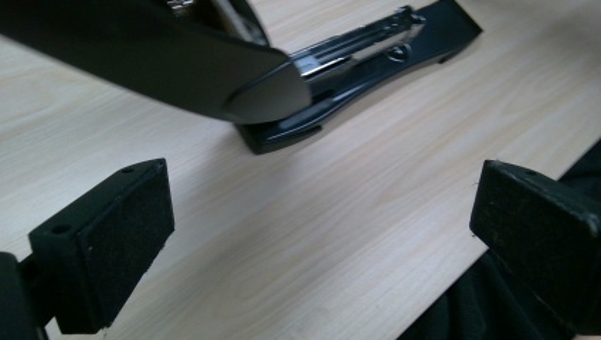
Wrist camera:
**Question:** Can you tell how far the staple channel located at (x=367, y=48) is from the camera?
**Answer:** 19.6 cm, roughly.

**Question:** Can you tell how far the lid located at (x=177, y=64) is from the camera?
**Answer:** 9.4 cm, roughly.

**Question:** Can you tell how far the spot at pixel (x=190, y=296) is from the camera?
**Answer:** 16.4 cm, roughly.

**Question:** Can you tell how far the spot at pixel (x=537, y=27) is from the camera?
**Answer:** 30.7 cm, roughly.

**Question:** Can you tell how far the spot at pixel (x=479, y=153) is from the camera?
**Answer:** 23.6 cm, roughly.

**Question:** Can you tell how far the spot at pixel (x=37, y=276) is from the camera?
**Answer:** 5.6 cm, roughly.

